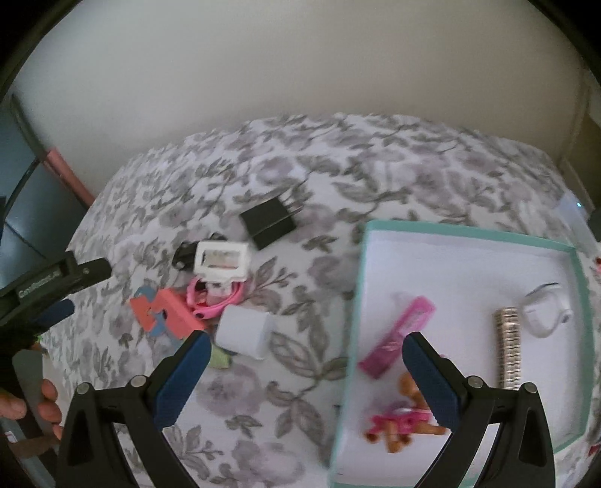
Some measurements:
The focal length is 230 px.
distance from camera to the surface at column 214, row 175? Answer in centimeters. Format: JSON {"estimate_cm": 35.5}
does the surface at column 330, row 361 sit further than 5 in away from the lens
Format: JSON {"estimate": true}
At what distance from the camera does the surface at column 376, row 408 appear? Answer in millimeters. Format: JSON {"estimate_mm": 151}
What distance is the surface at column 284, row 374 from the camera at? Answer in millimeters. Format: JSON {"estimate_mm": 184}
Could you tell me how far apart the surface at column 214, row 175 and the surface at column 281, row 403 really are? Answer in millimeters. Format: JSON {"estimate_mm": 355}
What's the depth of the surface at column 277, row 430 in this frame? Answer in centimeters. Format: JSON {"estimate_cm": 16.0}
